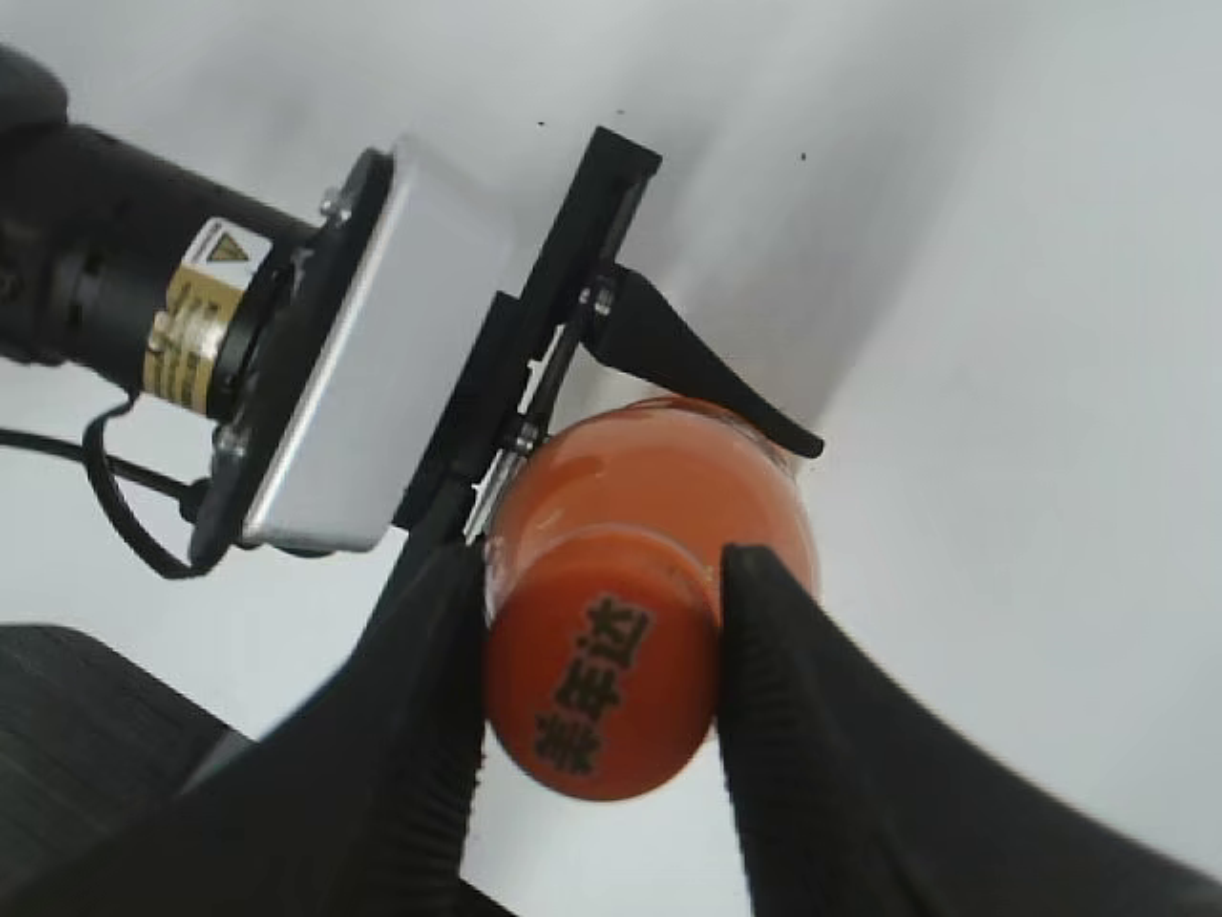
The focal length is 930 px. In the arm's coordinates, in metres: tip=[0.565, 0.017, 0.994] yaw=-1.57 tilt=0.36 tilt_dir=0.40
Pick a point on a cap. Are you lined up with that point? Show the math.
Cap: at (598, 679)
Going straight down, the gripper lands at: (606, 621)
Gap right in the image ≈ 0.000 m
Gap up in the image ≈ -0.004 m
Image right, in the arm's axes = (cos(yaw), sin(yaw)) = (cos(-1.57), sin(-1.57)) = (0.001, -1.000)
Image up, in the arm's axes = (-sin(yaw), cos(yaw)) = (1.000, 0.001)
Move = gap right * image right + gap up * image up = 0.000 * (0.001, -1.000) + (-0.004) * (1.000, 0.001) = (-0.004, 0.000) m
Goal = tip + move = (0.565, 0.017) + (-0.004, 0.000) = (0.561, 0.017) m
Length of the move = sqrt((-0.004)^2 + 0.000^2) = 0.004 m
Lined up (within 0.02 m)? 0.004 < 0.02, so yes
